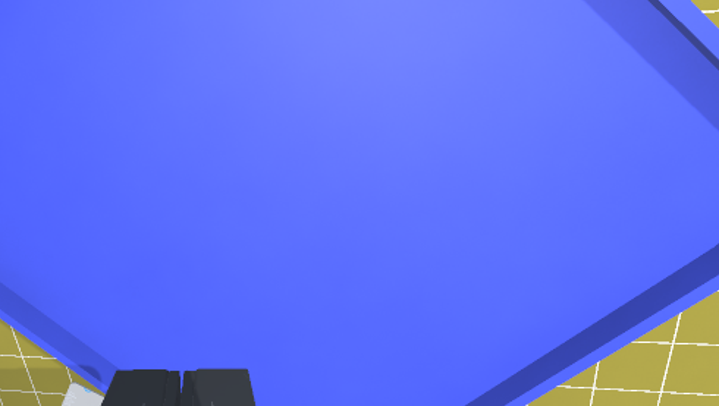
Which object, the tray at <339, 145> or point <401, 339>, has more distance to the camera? point <401, 339>
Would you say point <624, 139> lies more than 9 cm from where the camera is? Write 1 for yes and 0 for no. 1
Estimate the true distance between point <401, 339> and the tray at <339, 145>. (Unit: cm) 8.9 cm
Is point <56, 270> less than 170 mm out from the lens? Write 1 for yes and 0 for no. 0
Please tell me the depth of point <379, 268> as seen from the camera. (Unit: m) 0.240 m
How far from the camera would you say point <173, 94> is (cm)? 21.3 cm
